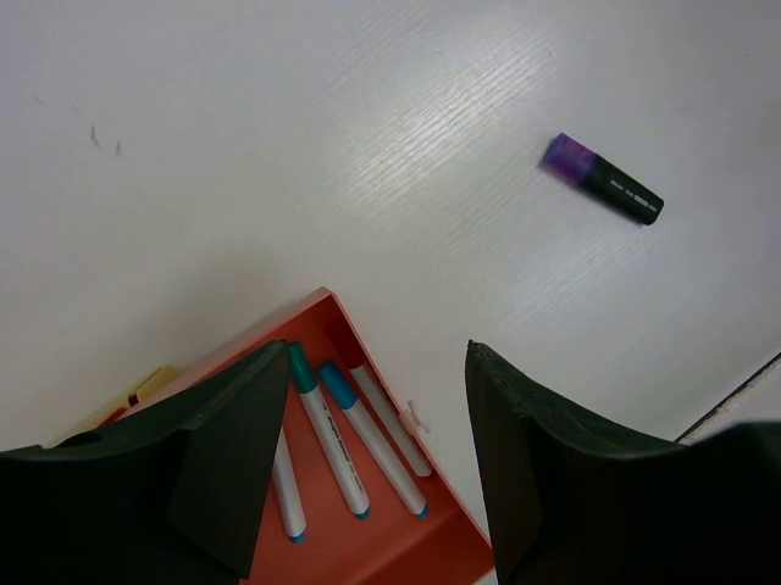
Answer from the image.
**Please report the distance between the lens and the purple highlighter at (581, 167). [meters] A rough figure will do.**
0.36 m or so.

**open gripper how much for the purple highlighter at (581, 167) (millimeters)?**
Somewhere near 26 mm.

